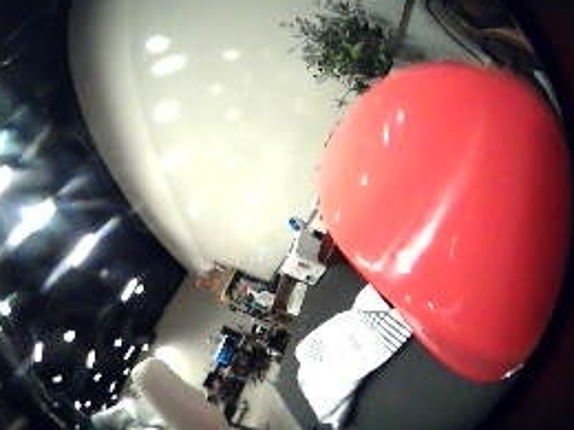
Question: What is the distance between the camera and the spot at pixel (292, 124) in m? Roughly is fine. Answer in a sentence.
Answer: Along the camera's viewing axis, the spot at pixel (292, 124) is 0.6 m out.

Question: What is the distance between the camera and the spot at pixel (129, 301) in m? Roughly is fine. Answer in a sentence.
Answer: Along the camera's viewing axis, the spot at pixel (129, 301) is 3.2 m out.

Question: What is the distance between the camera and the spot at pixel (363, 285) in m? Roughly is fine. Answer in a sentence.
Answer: Along the camera's viewing axis, the spot at pixel (363, 285) is 0.4 m out.

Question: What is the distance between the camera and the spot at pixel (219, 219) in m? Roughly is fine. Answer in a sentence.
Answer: Along the camera's viewing axis, the spot at pixel (219, 219) is 1.5 m out.

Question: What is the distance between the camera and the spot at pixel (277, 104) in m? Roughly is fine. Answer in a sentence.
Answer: Along the camera's viewing axis, the spot at pixel (277, 104) is 0.6 m out.

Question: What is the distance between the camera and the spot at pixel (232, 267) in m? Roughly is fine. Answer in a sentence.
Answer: Along the camera's viewing axis, the spot at pixel (232, 267) is 2.6 m out.

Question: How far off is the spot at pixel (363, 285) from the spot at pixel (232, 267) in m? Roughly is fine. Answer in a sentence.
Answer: The distance separating the spot at pixel (232, 267) and the spot at pixel (363, 285) is roughly 2.5 m.

